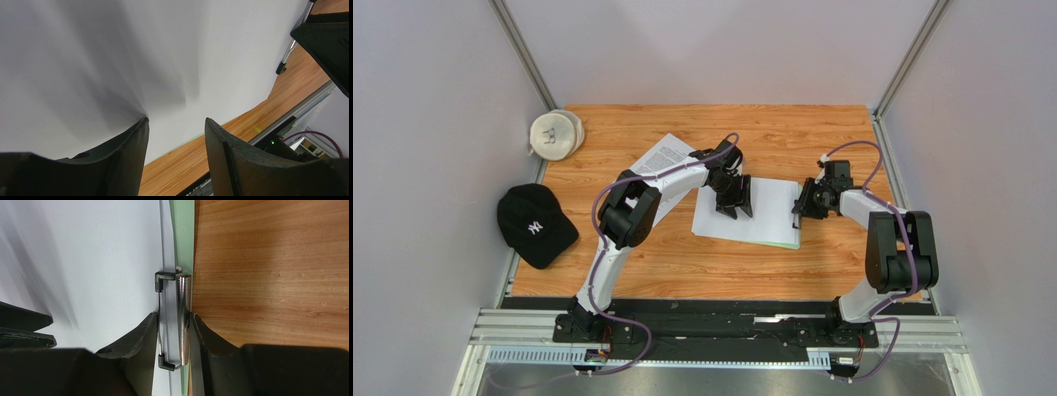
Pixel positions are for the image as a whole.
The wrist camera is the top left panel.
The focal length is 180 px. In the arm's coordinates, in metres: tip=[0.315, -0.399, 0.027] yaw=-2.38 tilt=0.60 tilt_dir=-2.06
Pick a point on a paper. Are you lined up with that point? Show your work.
Paper: pixel (122, 53)
Going straight down, the gripper lands at: (167, 112)
Gap right in the picture ≈ -0.029 m
Gap up in the picture ≈ 0.065 m
Picture right, in the arm's axes = (cos(yaw), sin(yaw)) = (cos(-2.38), sin(-2.38)) = (-0.724, -0.690)
Picture up, in the arm's axes = (-sin(yaw), cos(yaw)) = (0.690, -0.724)
Move = gap right · picture right + gap up · picture up = -0.029 · (-0.724, -0.690) + 0.065 · (0.690, -0.724) = (0.066, -0.027) m
Target = tip + move = (0.315, -0.399) + (0.066, -0.027) = (0.381, -0.426) m
Length of the move = √(0.066² + (-0.027)²) = 0.071 m
Lined up (within 0.02 m)? 0.071 ≥ 0.02, so no
